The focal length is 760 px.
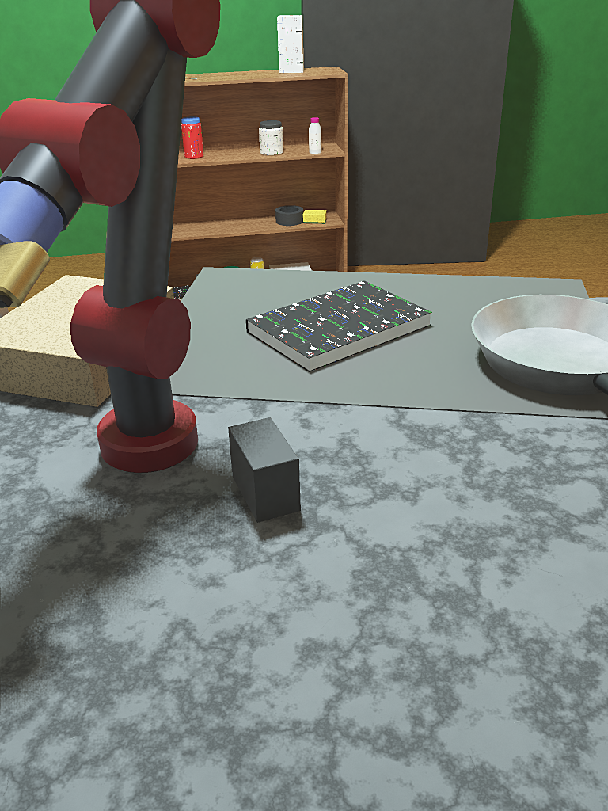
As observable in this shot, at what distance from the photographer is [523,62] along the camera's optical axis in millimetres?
3481

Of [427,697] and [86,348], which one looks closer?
[427,697]

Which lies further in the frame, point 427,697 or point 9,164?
point 9,164

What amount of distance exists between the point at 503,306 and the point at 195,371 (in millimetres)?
459

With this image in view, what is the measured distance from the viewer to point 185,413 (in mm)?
902

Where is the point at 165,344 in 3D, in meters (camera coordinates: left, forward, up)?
(0.147, 0.806, 0.064)

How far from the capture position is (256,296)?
4.153ft

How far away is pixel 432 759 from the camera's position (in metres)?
0.557

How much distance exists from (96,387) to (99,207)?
277.1 cm

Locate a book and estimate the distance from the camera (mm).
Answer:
(337,325), 1117 mm

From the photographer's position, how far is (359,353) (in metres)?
1.087

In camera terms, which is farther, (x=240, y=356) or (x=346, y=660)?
(x=240, y=356)

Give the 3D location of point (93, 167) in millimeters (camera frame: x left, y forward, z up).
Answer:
(184, 667, 208)

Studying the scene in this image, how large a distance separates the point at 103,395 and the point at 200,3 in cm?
47.9

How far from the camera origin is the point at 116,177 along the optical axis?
698mm

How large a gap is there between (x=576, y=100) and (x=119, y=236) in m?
3.439

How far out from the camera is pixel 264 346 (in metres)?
1.113

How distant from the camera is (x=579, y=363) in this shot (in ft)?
3.407
